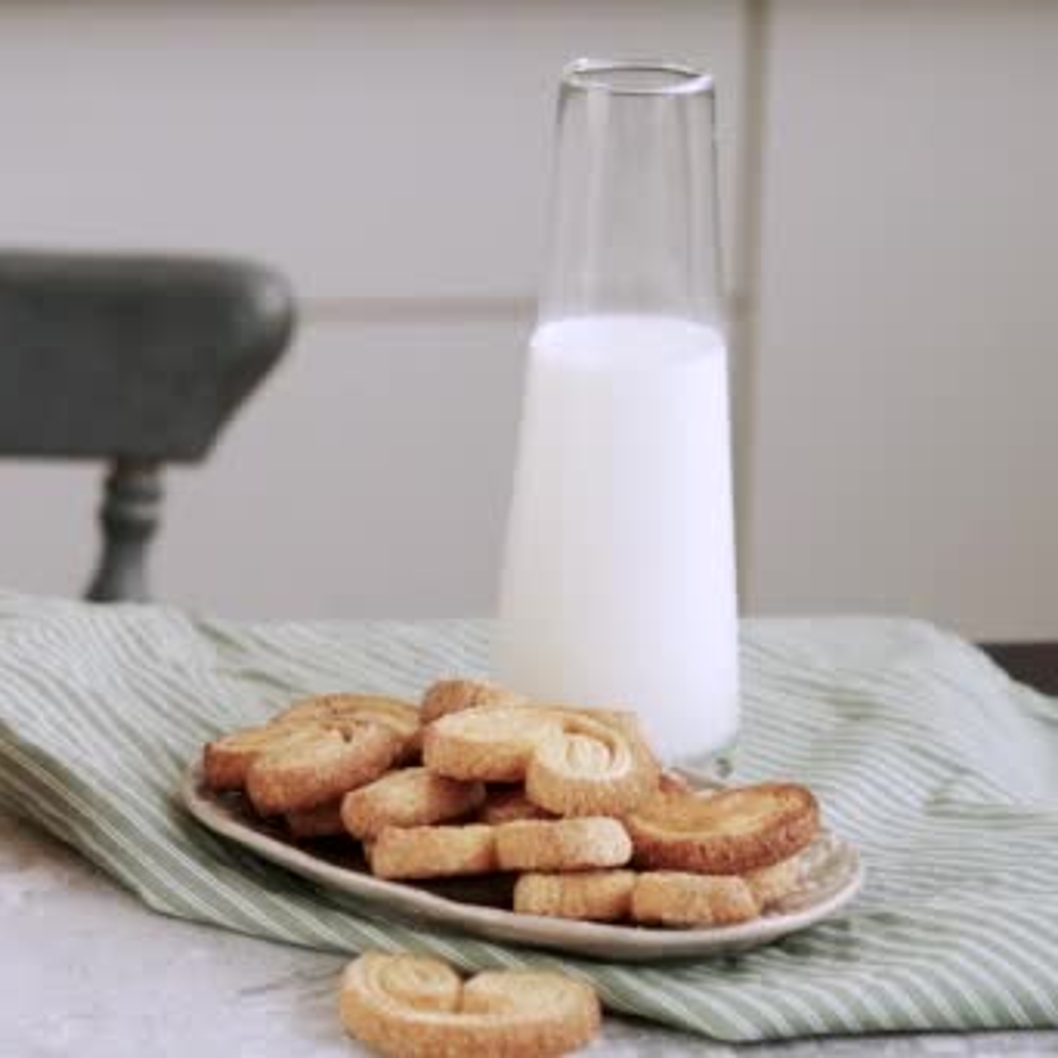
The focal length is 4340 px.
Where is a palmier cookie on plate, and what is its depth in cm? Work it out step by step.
Pixel: (725, 830)
Edges: (632, 836), (821, 818)
Apparent span = √((821 - 632)² + (836 - 818)²) = 190 px
Physical span ≈ 5.5 cm
Depth = focal length · physical span / apparent span = 4340 · 5.5 / 190 = 125.6 cm
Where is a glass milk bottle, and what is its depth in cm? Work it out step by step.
Pixel: (626, 425)
Edges: (632, 66), (657, 747)
Apparent span = √((657 - 632)² + (747 - 66)²) = 681 px
Physical span ≈ 21.7 cm
Depth = focal length · physical span / apparent span = 4340 · 21.7 / 681 = 138.3 cm
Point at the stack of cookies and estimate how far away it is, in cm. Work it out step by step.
Pixel: (521, 805)
Edges: (211, 744), (799, 861)
Apparent span = √((799 - 211)² + (861 - 744)²) = 600 px
Physical span ≈ 17.6 cm
Depth = focal length · physical span / apparent span = 4340 · 17.6 / 600 = 127.3 cm
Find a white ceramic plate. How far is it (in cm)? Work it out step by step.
Pixel: (508, 926)
Edges: (193, 815), (830, 914)
Apparent span = √((830 - 193)² + (914 - 815)²) = 645 px
Physical span ≈ 18.8 cm
Depth = focal length · physical span / apparent span = 4340 · 18.8 / 645 = 126.5 cm
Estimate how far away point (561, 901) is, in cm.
124.3
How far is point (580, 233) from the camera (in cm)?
137.4
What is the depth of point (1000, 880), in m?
1.314
